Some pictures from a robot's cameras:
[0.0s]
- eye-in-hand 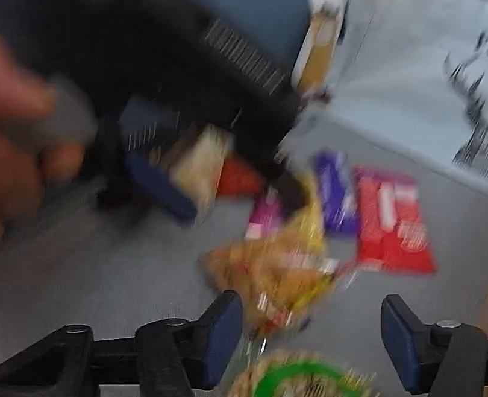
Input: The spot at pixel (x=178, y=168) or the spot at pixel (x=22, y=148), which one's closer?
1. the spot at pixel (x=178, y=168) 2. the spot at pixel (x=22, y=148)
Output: 2. the spot at pixel (x=22, y=148)
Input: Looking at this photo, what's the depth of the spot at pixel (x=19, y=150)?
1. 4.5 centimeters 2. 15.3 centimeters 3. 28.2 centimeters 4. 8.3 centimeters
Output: 2. 15.3 centimeters
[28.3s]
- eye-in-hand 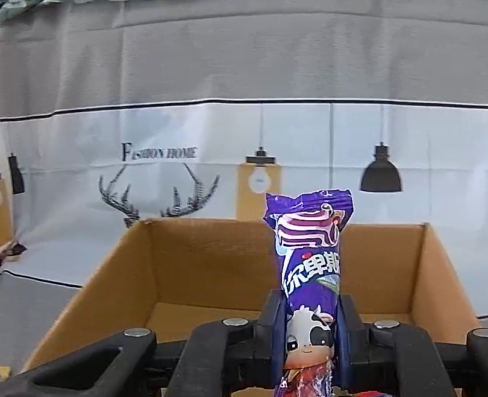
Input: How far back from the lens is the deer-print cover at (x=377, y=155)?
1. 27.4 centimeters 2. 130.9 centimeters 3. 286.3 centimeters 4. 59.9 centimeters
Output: 4. 59.9 centimeters
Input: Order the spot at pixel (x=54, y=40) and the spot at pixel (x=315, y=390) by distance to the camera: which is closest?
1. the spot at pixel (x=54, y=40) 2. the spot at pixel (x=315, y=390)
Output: 2. the spot at pixel (x=315, y=390)
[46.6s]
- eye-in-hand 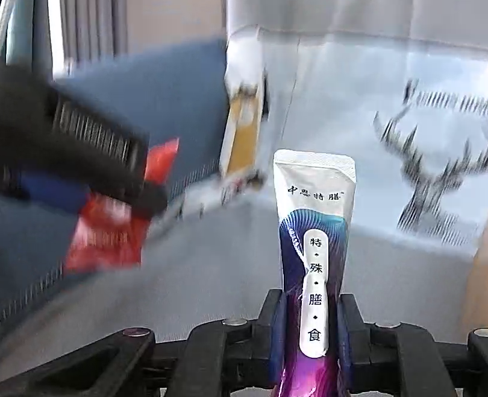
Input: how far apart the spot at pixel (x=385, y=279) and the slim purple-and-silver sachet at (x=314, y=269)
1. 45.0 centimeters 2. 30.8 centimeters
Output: 2. 30.8 centimeters
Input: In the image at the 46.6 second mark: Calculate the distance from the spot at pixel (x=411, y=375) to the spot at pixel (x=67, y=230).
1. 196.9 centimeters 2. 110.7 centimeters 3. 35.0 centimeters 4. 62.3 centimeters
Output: 3. 35.0 centimeters
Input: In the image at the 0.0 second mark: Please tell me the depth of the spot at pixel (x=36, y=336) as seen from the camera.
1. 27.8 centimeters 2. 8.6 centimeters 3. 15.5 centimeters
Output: 1. 27.8 centimeters
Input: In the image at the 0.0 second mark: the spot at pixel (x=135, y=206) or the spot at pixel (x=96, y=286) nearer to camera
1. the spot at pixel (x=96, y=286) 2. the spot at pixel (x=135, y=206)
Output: 1. the spot at pixel (x=96, y=286)
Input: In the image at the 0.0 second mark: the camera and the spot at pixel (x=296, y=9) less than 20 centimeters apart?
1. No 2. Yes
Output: 1. No
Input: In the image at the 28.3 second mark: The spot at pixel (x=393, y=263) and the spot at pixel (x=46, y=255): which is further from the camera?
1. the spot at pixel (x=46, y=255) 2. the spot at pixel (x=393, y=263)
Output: 1. the spot at pixel (x=46, y=255)
